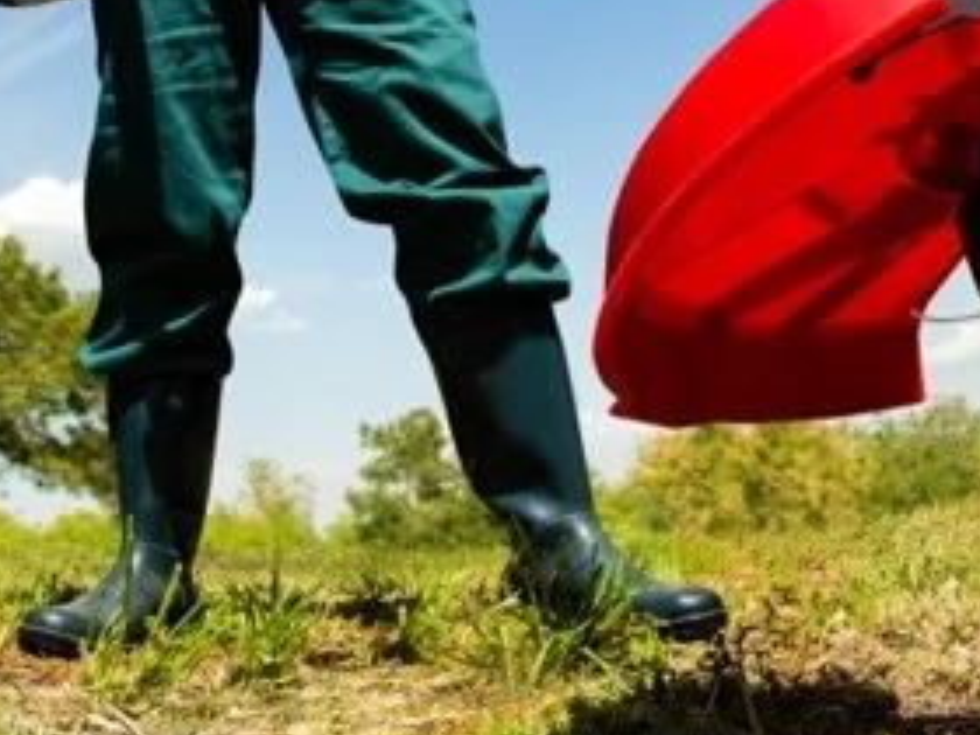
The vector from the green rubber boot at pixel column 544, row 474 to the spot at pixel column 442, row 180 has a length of 0.9 feet.
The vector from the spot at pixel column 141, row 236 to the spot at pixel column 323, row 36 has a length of 0.9 feet.
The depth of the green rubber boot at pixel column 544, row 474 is 5.2 feet.
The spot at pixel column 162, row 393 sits 5.7 feet from the camera.
